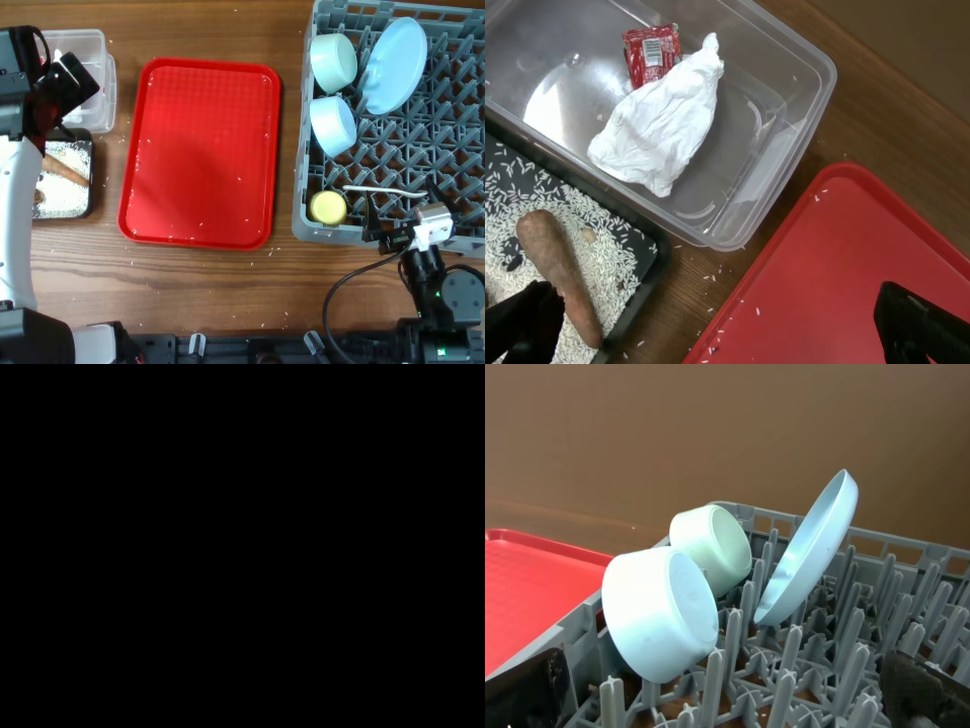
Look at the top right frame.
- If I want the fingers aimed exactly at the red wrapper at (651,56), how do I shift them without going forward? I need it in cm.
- The gripper is lined up with the red wrapper at (651,56) once it moves 6.5 centimetres left and 4.3 centimetres up.
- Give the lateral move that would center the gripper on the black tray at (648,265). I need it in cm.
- The left/right displacement of the black tray at (648,265) relative to the tool tip is 6.6 centimetres left.
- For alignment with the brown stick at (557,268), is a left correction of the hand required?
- yep
